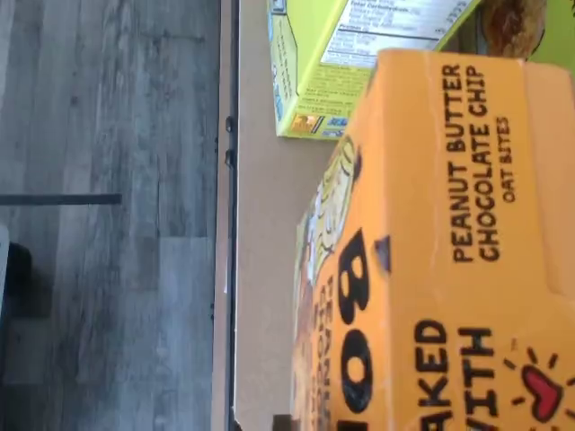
**How much further from the lens than the spot at pixel x=453, y=127 is the spot at pixel x=142, y=107?**
about 93.1 cm

**Would the spot at pixel x=147, y=85 be farther from the viewpoint than the spot at pixel x=382, y=36?**
yes

**In this picture, how far from the camera is the spot at pixel x=202, y=20?**
about 112.3 cm

**The spot at pixel x=278, y=69 and the spot at pixel x=51, y=74: how much farther off is the second one?**
about 78.4 cm

